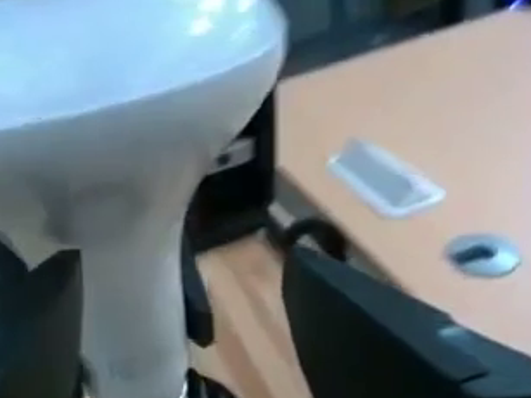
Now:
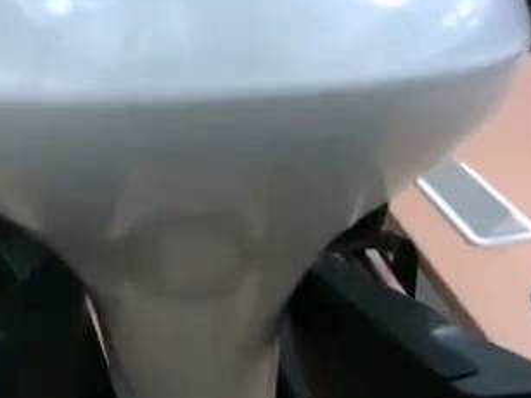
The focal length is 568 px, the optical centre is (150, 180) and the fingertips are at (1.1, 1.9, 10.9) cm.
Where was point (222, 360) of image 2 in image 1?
[135, 290]
